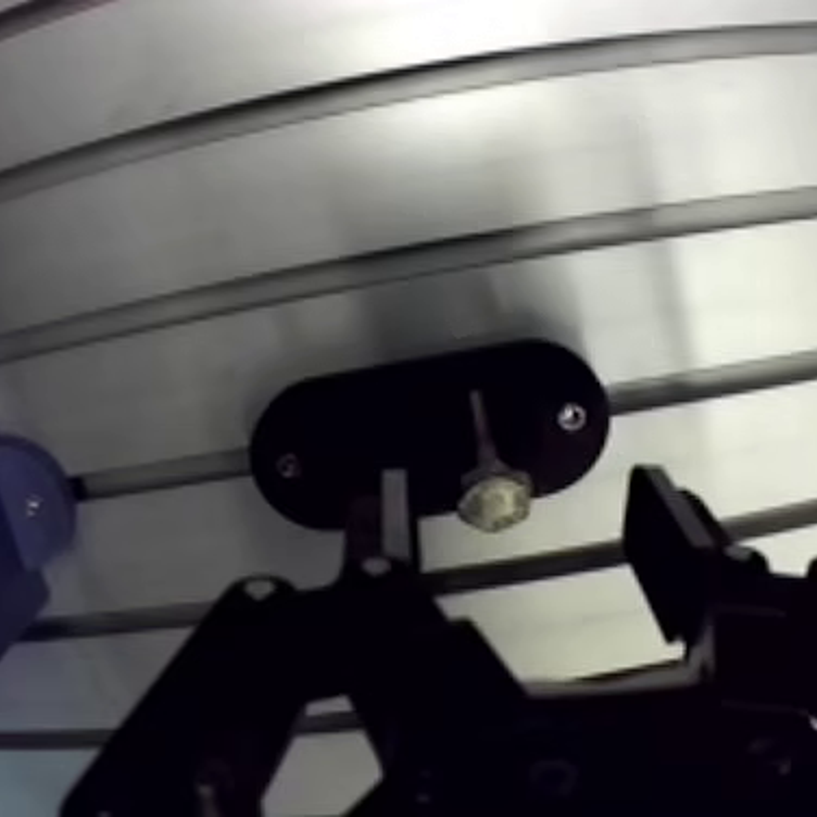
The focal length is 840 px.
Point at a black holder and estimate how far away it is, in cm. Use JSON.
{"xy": [342, 435], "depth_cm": 23.4}
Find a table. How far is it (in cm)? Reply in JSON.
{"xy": [331, 194], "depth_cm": 22.7}
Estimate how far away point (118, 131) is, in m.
0.225
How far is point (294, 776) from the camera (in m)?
0.287
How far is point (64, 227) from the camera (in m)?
0.234
